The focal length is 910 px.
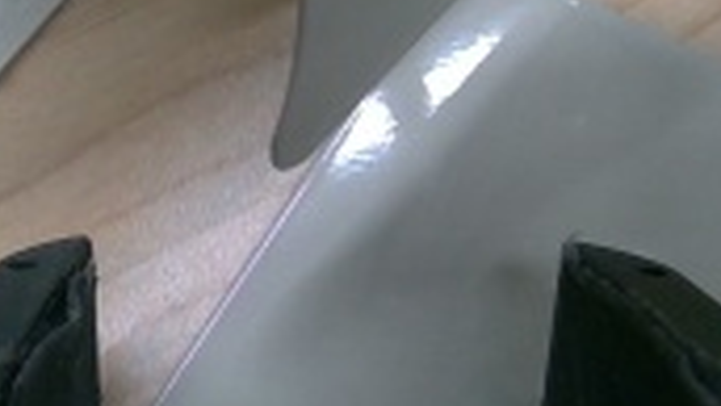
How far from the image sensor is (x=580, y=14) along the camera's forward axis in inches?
5.72

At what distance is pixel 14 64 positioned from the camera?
0.411 ft

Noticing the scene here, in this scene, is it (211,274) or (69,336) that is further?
(211,274)

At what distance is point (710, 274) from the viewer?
4.92 inches

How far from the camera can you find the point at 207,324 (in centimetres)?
11.0

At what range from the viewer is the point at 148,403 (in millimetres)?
104

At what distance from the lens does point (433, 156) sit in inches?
5.04

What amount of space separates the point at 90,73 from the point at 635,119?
0.255 ft

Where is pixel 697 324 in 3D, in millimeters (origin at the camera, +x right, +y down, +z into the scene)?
(28, 10, 79)

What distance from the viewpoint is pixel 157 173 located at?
0.394 ft

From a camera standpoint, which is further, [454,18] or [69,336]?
[454,18]

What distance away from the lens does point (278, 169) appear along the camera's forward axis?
121 millimetres

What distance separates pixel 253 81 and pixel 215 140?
0.45 inches

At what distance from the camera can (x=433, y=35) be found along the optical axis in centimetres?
13.9

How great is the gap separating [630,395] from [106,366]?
59mm

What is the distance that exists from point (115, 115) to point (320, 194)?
3.1 cm

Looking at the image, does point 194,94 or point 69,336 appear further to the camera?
point 194,94

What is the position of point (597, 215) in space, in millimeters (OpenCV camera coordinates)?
(31, 2, 127)

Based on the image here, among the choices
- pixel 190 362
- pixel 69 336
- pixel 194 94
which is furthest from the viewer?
pixel 194 94

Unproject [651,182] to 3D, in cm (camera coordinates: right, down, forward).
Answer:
(3.9, -0.3, 13.1)

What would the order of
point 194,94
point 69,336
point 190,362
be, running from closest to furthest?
point 69,336 < point 190,362 < point 194,94

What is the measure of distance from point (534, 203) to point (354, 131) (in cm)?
2.6
